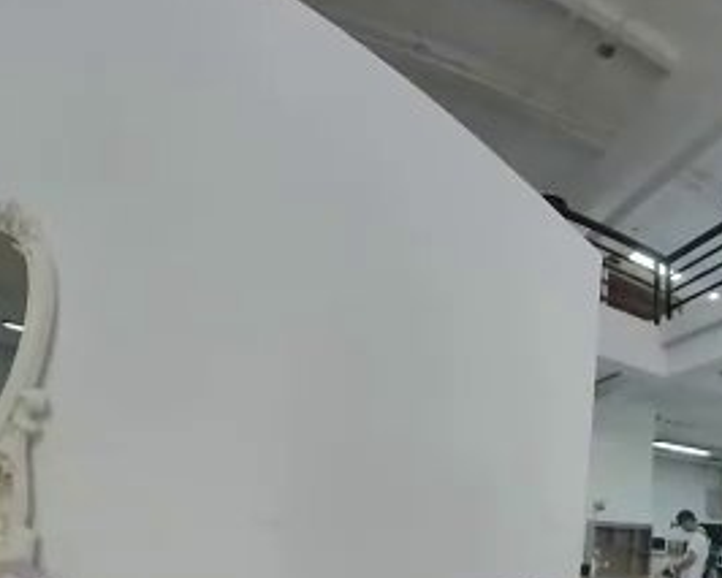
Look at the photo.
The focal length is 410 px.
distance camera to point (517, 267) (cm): 118
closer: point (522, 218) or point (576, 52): point (522, 218)
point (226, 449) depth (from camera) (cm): 92
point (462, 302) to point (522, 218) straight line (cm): 38
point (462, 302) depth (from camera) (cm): 111
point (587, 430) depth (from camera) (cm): 99
